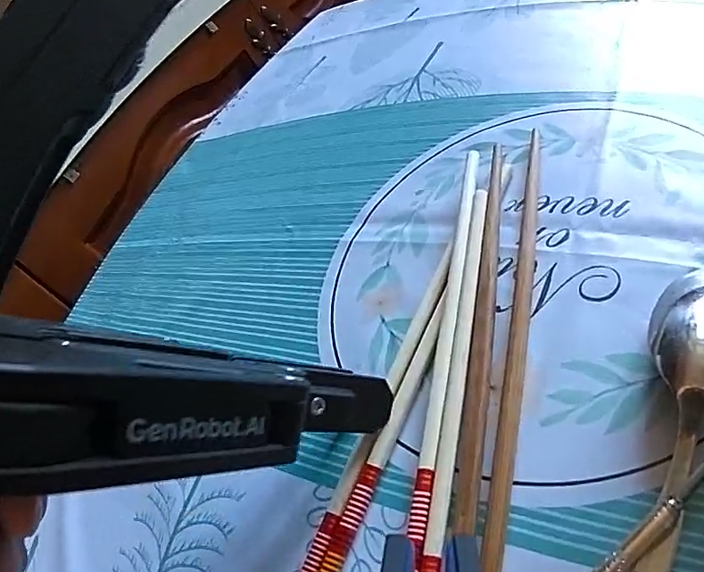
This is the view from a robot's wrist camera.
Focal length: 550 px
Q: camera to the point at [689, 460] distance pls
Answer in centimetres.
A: 12.3 centimetres
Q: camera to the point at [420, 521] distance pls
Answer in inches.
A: 6.0 inches
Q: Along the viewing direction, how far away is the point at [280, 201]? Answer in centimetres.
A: 32.3 centimetres
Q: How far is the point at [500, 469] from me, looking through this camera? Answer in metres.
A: 0.153 metres
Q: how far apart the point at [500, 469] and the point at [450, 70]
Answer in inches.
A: 10.8 inches
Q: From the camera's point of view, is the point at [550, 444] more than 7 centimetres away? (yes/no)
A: yes
